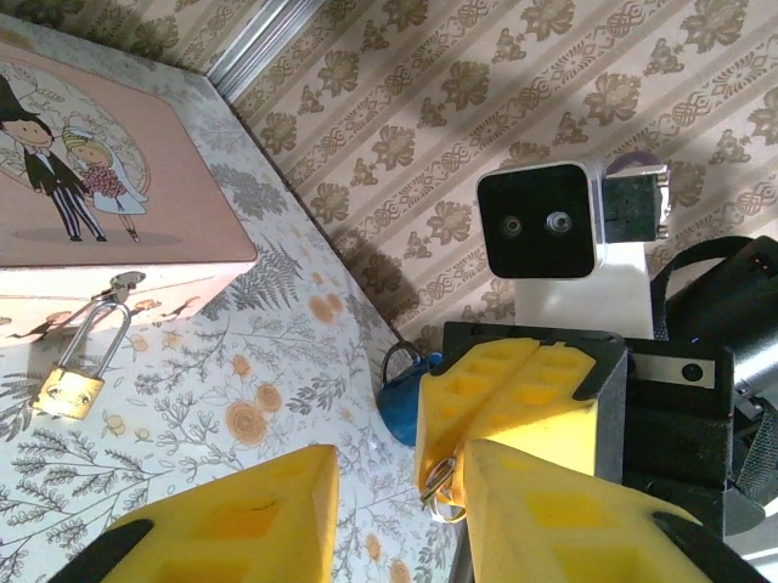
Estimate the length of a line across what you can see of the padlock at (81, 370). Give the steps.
True size ≈ 7.3 cm
Edges: (56, 414), (120, 303)
Size in the image = √((120 − 56)² + (414 − 303)²) = 128 px
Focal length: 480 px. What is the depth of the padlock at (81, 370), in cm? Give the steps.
Distance = focal length × true size / size in the image = 480 × 7.3 / 128 = 27.4 cm
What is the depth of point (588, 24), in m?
0.607
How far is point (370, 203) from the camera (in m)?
0.746
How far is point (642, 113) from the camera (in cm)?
60.9
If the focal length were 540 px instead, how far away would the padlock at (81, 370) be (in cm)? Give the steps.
Distance = focal length × true size / size in the image = 540 × 7.3 / 128 = 30.8 cm
